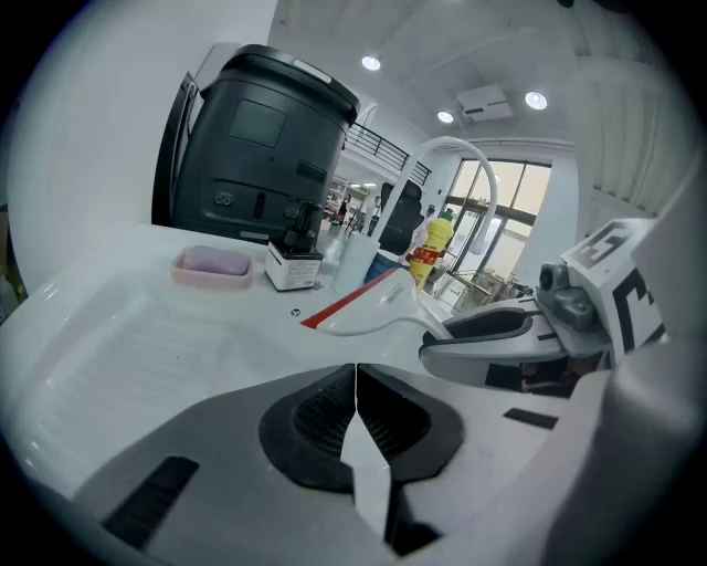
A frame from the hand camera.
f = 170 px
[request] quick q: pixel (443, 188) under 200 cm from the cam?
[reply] nope
